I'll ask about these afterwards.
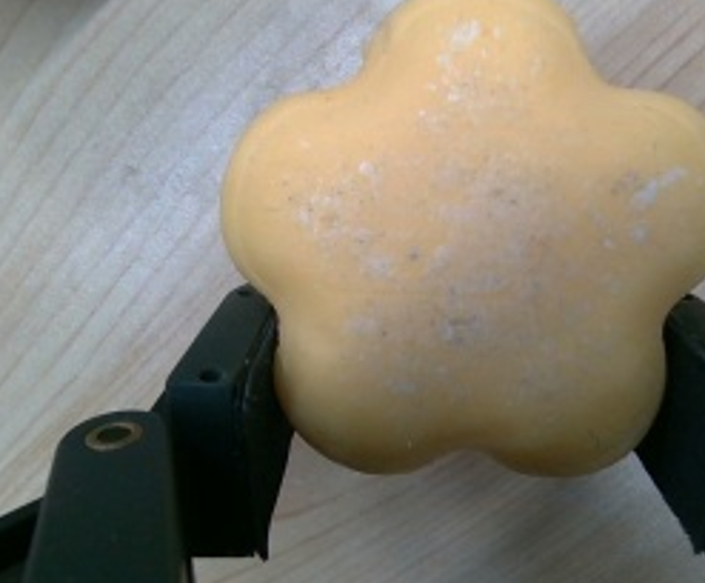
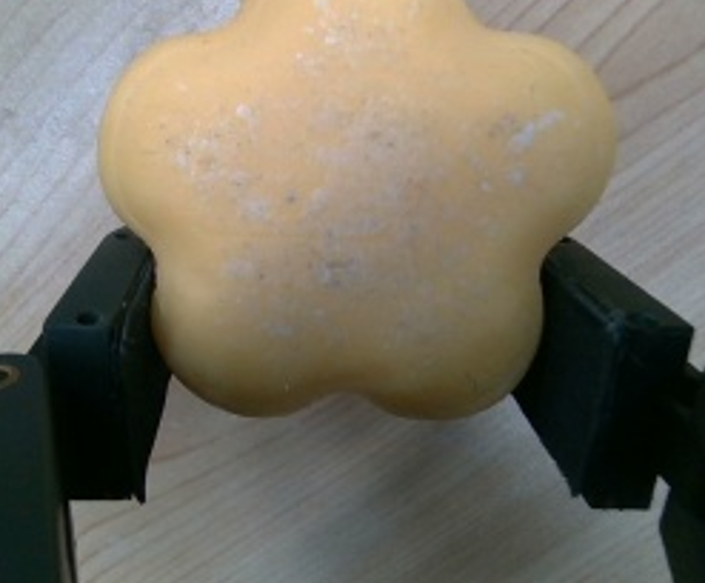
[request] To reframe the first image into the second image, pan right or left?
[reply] Right
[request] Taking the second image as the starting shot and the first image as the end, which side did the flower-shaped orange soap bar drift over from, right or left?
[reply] Left
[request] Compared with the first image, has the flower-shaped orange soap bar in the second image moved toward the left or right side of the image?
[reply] Left
